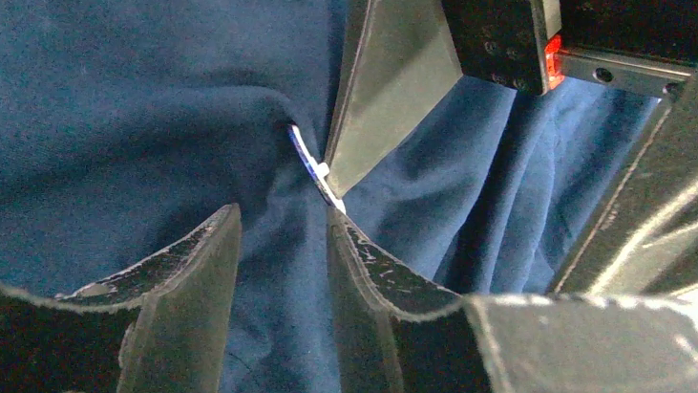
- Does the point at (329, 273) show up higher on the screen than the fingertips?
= no
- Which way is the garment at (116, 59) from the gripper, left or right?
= left
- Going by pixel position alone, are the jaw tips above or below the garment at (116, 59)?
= below
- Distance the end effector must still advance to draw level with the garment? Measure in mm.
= 28
